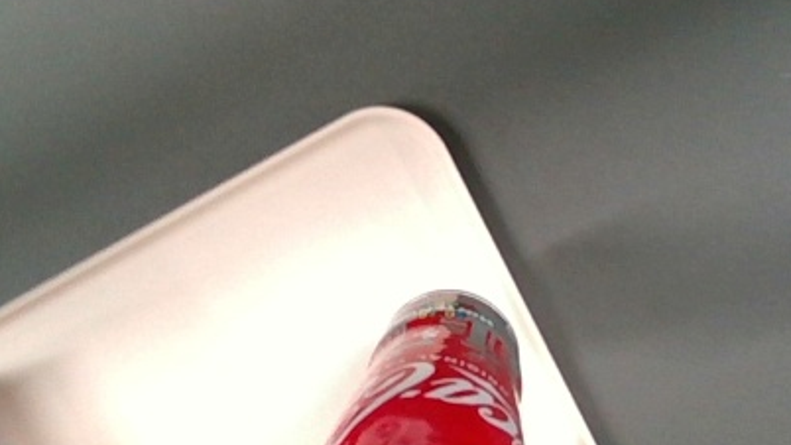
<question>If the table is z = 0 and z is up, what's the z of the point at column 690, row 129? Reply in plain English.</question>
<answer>Its height is 0.0cm.</answer>
